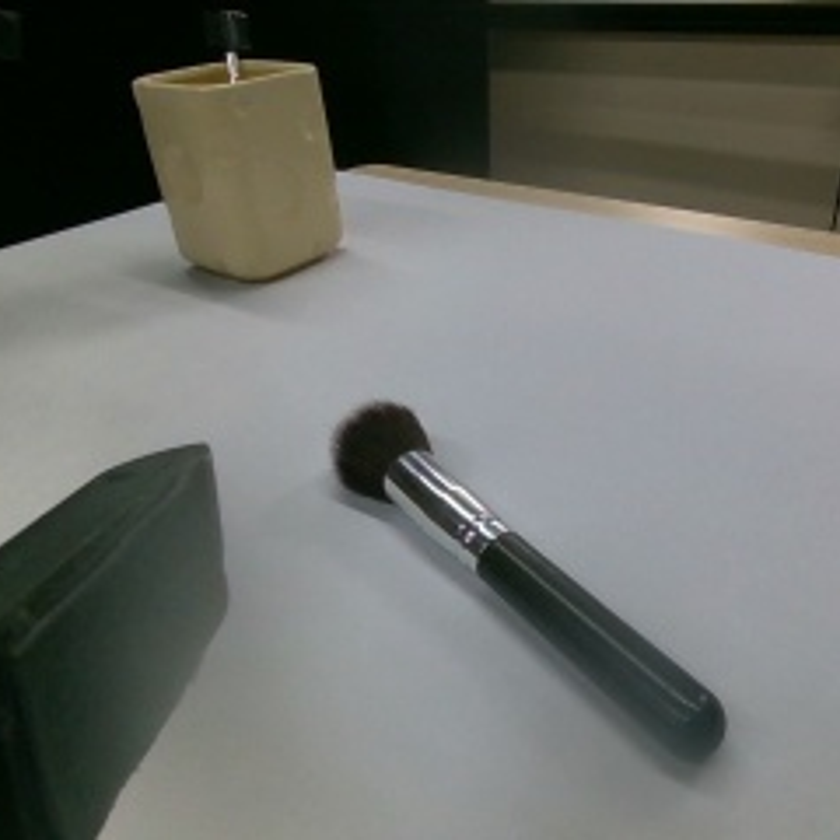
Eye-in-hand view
Prompt: Teleop here, how wide is the silver ferrule near x=453, y=516 so I can set the jaws?
Response: About 1.7cm across.

Prompt: What would you say the width of the cream square cup is?
Response: roughly 9.9cm

Prompt: Between the makeup brush near x=390, y=470 and the cream square cup near x=236, y=134, how far is it?
Response: I get 24.6cm.

